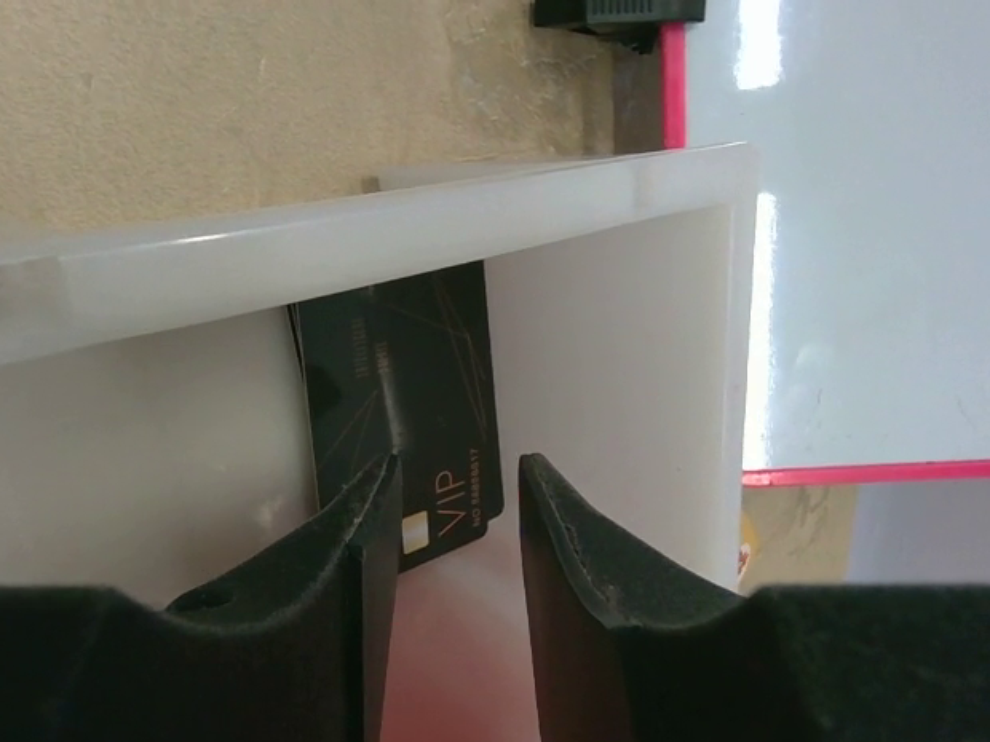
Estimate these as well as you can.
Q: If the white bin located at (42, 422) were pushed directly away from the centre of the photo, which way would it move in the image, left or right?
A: Left.
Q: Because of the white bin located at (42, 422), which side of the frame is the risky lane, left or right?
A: Left.
